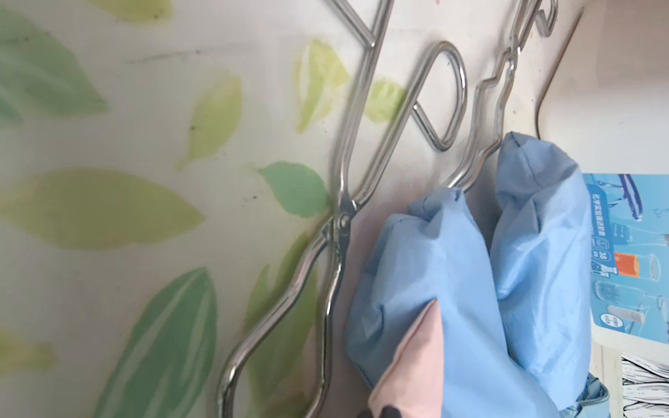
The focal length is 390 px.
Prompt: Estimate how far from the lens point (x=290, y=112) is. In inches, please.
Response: 4.8 inches.

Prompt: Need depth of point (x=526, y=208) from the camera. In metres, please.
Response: 0.160 metres.

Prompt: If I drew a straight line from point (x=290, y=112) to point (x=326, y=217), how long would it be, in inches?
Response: 1.3 inches.

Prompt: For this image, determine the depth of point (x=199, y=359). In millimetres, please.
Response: 104 millimetres.

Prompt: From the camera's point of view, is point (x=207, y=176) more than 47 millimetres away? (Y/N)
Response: Y.

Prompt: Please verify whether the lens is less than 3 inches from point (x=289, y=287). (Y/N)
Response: N.

